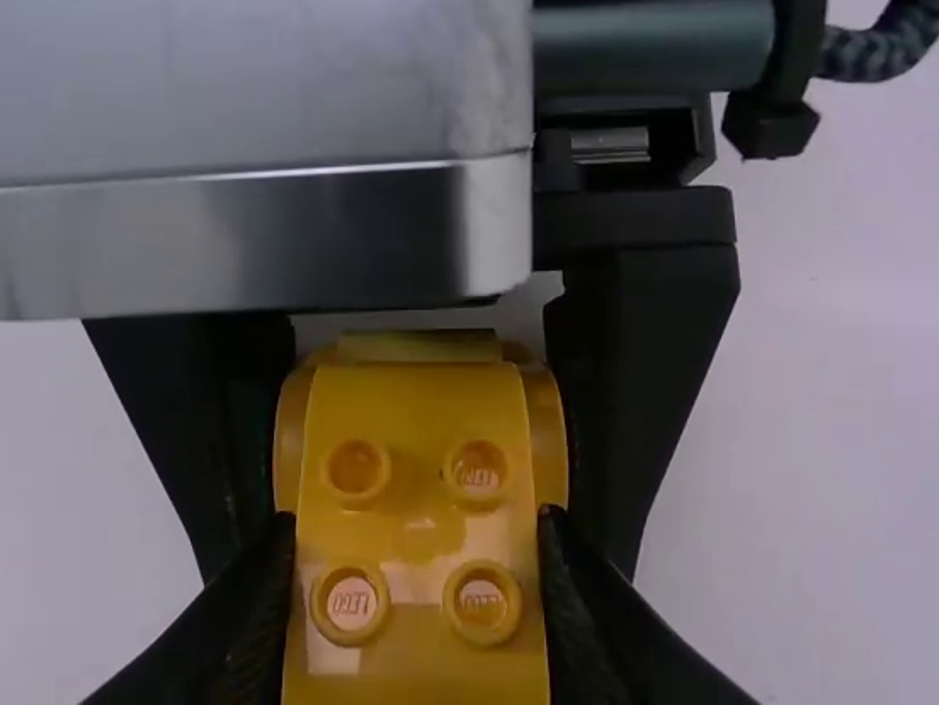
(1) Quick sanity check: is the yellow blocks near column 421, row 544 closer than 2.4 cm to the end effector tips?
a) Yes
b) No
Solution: a
